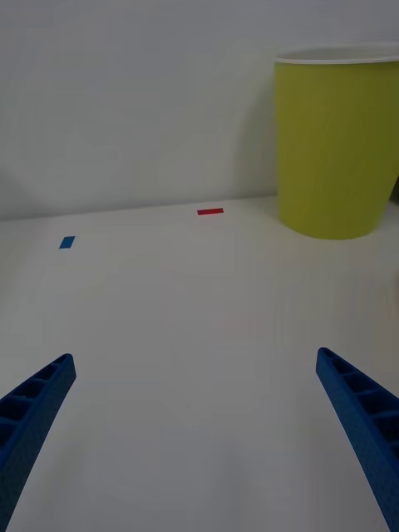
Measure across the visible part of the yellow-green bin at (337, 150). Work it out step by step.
Real size ≈ 28.2 cm
Edge pixels: (336, 48), (336, 238)
Apparent size = 238 - 48 = 190 px
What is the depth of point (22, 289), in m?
0.440
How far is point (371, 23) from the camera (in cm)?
47.2
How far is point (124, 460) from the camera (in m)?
0.246
